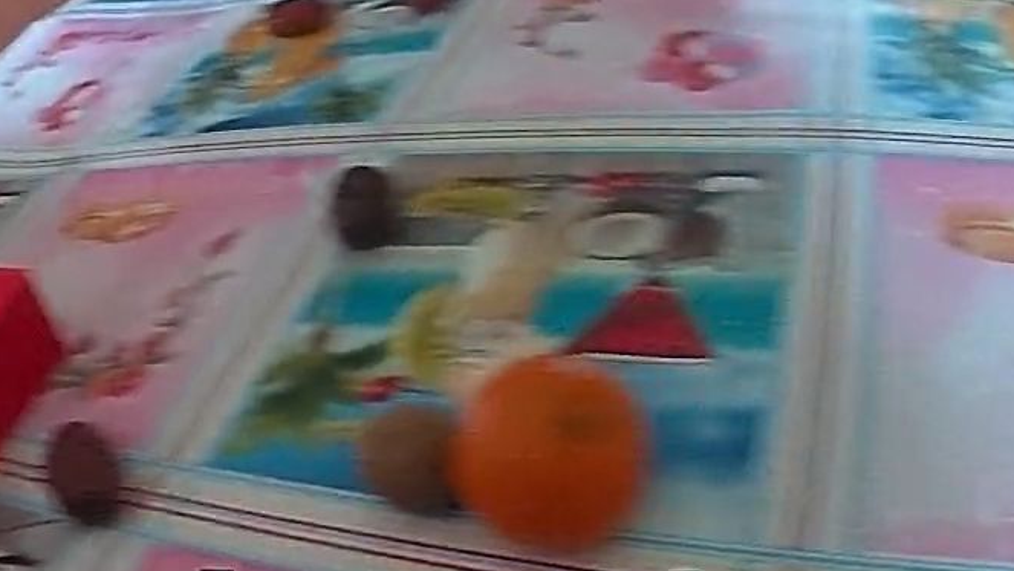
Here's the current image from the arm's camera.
Does the width of the orange at (549, 455) exceed 76 millimeters? (yes/no)

No

How far does the camera sit from the orange at (549, 455)? I need it in mm.

Depth: 160 millimeters.

Can you tell how far the brown fruit at (404, 447) is from the camera? I need it in mm.

That's 181 millimeters.

